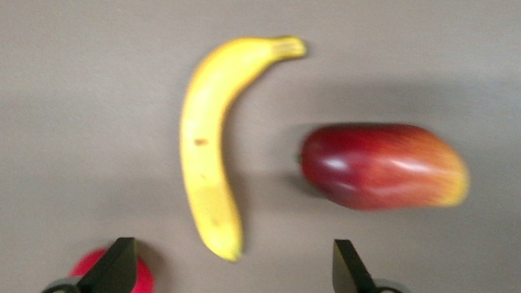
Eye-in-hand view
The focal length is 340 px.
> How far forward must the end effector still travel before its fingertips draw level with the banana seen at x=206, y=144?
~0.103 m.
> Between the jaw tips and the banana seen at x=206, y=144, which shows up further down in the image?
The jaw tips.
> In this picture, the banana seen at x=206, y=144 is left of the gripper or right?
Left.
